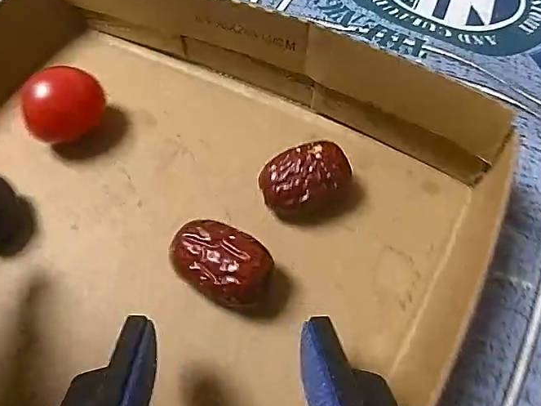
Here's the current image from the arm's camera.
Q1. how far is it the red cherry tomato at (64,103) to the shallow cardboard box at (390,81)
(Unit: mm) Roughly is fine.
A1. 109 millimetres.

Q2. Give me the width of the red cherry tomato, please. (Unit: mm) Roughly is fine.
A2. 31 millimetres.

